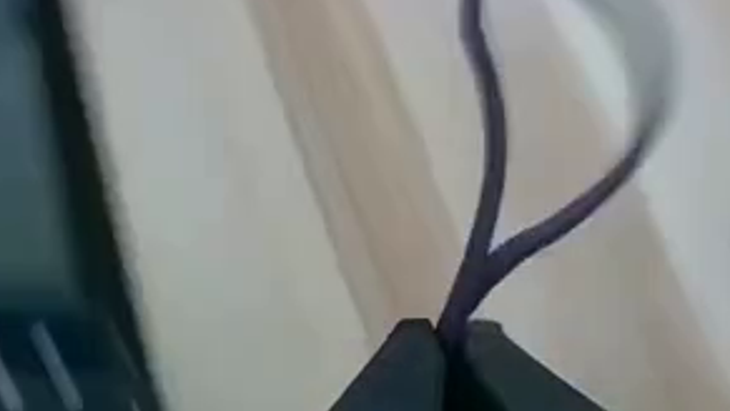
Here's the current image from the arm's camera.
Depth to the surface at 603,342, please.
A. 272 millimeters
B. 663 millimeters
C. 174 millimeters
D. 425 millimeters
C. 174 millimeters
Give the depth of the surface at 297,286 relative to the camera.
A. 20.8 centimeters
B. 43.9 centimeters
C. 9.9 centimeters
A. 20.8 centimeters
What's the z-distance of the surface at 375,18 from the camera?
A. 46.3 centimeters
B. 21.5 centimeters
B. 21.5 centimeters
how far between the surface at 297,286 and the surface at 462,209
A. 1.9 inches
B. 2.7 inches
A. 1.9 inches
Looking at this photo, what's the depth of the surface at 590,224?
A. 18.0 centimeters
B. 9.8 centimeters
A. 18.0 centimeters
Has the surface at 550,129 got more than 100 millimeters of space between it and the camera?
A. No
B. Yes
B. Yes
